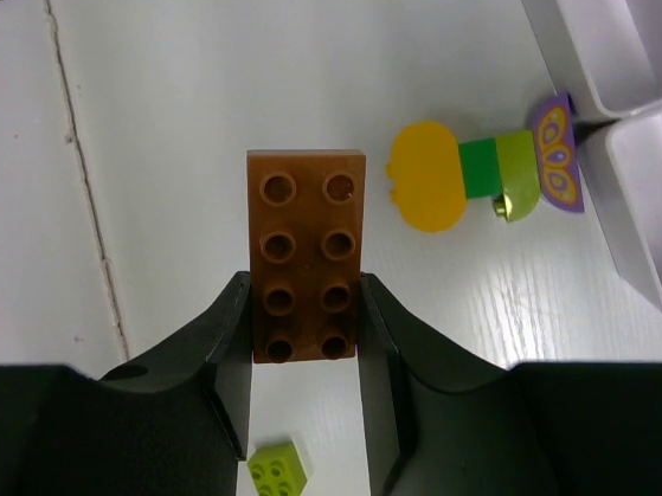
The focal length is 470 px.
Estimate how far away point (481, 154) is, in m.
0.254
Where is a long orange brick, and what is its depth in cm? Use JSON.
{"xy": [307, 234], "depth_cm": 12.7}
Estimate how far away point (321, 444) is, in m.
0.333
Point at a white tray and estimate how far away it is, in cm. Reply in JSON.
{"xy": [591, 33], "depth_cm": 25.5}
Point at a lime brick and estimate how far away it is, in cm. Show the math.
Position in the image: (277, 471)
Edge pixels: (252, 476), (302, 467)
Size in the image = √((302 - 252)² + (476 - 467)²) = 51 px
Physical size ≈ 3.6 cm
Depth = focal length × physical size / size in the image = 470 × 3.6 / 51 = 33.2 cm
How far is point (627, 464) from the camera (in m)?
0.030
